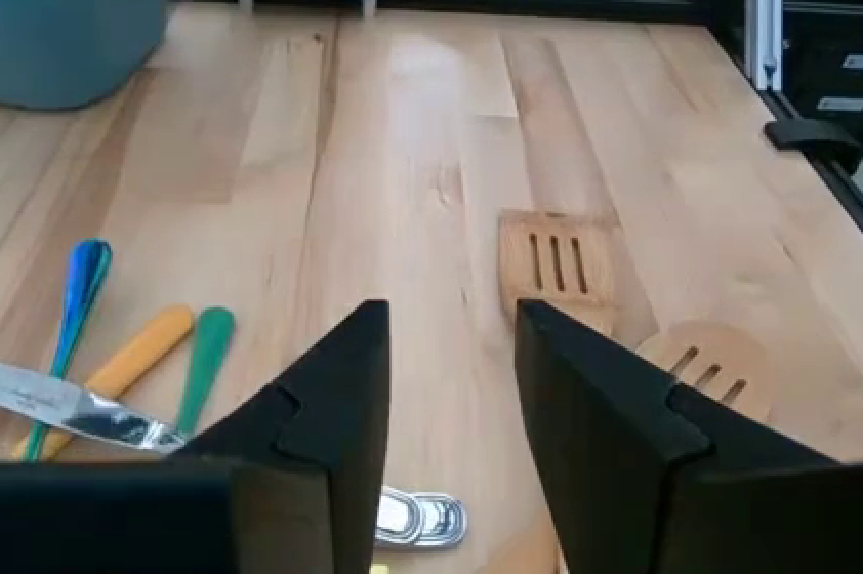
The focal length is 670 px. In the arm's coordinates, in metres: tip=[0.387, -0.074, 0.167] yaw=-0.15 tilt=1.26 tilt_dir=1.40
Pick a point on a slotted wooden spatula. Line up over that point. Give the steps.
Slotted wooden spatula: pixel (556, 267)
Spot straight below the gripper: below the picture
Gap right in the picture ≈ 0.088 m
Gap up in the picture ≈ 0.194 m
Picture right, in the arm's axes = (cos(yaw), sin(yaw)) = (cos(-0.15), sin(-0.15)) = (0.989, -0.149)
Picture up, in the arm's axes = (-sin(yaw), cos(yaw)) = (0.149, 0.989)
Move = gap right × picture right + gap up × picture up = 0.088 × (0.989, -0.149) + 0.194 × (0.149, 0.989) = (0.116, 0.179) m
New position = tip + move = (0.387, -0.074) + (0.116, 0.179) = (0.503, 0.105) m
Length of the move = √(0.116² + 0.179²) = 0.213 m
Lined up before moving (within 0.02 m)? 0.213 ≥ 0.02, so no
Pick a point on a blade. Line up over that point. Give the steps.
Blade: pixel (23, 390)
Spot straight below the gripper: below the picture
Gap right in the picture ≈ -0.153 m
Gap up in the picture ≈ 0.095 m
Picture right, in the arm's axes = (cos(yaw), sin(yaw)) = (cos(-0.15), sin(-0.15)) = (0.989, -0.149)
Picture up, in the arm's axes = (-sin(yaw), cos(yaw)) = (0.149, 0.989)
Move = gap right × picture right + gap up × picture up = -0.153 × (0.989, -0.149) + 0.095 × (0.149, 0.989) = (-0.137, 0.117) m
New position = tip + move = (0.387, -0.074) + (-0.137, 0.117) = (0.250, 0.043) m
Length of the move = √((-0.137)² + 0.117²) = 0.180 m
Lined up before moving (within 0.02 m)? 0.180 ≥ 0.02, so no
